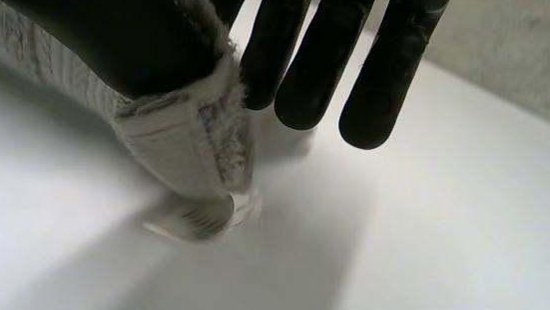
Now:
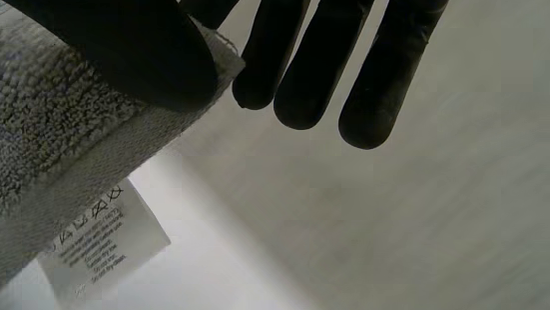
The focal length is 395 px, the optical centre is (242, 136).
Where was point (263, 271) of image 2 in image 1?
[478, 92]
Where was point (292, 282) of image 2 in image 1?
[512, 95]
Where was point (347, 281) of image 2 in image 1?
out of view
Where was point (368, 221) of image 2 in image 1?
out of view
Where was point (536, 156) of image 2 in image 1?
out of view
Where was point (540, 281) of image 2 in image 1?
out of view
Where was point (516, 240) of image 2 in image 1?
out of view
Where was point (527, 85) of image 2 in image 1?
out of view
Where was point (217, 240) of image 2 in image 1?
[423, 72]
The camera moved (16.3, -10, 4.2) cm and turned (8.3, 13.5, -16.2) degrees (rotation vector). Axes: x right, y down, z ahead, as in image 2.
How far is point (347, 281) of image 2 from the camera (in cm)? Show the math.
Same point in image 1: out of view, so can't triangulate
Depth by eye: about 56.6 cm
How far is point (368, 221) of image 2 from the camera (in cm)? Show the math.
Same point in image 1: out of view, so can't triangulate
Depth by eye: about 54.8 cm
